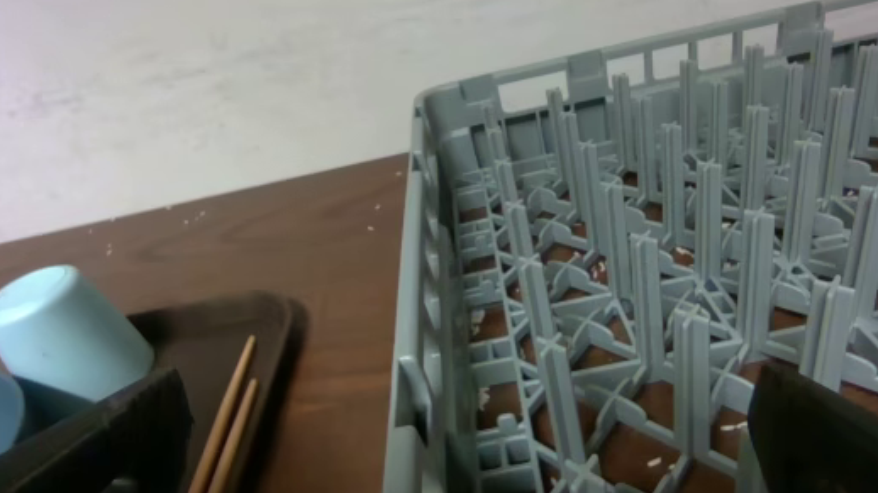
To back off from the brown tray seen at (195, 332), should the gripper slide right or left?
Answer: right
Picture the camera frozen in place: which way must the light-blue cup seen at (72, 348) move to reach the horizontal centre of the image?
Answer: right
